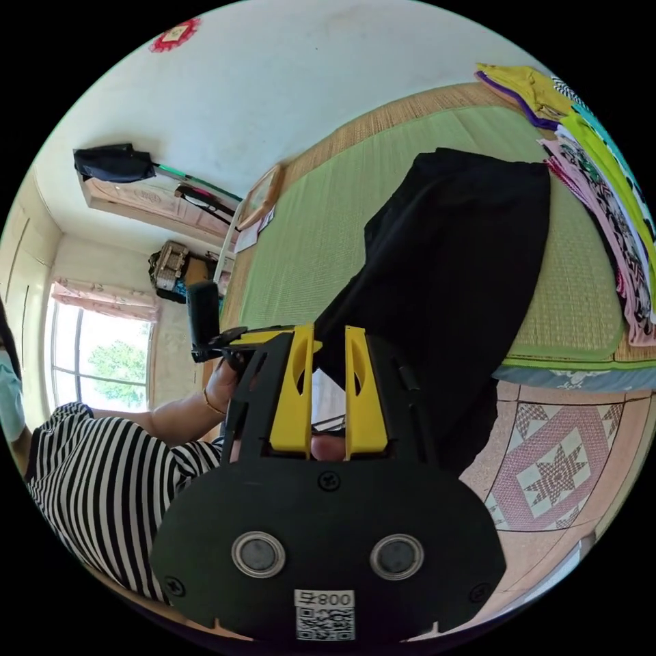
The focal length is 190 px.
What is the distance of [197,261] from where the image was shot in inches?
102.03

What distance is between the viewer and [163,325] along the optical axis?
286.4 cm

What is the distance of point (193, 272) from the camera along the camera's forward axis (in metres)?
2.569

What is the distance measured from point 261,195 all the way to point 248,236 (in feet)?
1.075

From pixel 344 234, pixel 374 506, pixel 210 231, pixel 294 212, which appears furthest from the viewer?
pixel 210 231

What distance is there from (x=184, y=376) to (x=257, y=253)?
11.765 feet

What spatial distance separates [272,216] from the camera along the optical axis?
1.059 meters

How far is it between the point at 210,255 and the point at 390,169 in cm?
316.9

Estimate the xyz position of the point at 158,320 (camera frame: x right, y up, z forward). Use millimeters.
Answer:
(-3272, 293, 2784)

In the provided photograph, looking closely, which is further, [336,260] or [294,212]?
[294,212]

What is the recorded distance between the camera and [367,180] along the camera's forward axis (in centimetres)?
58.4

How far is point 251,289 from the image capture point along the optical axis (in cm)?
105.0

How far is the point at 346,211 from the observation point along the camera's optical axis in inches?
24.99

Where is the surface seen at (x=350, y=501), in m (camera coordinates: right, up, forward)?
(0.005, -0.045, 0.041)

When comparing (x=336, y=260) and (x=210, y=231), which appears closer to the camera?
(x=336, y=260)

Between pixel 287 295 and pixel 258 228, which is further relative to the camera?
pixel 258 228

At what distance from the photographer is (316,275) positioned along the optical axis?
0.684 meters

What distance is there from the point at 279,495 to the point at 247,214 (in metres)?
1.691

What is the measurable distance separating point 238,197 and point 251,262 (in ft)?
3.172

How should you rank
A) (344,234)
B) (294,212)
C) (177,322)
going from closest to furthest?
(344,234), (294,212), (177,322)

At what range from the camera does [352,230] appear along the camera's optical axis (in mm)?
601

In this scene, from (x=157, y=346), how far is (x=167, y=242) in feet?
6.423

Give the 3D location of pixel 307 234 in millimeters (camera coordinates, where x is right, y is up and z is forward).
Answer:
(-100, 437, 763)
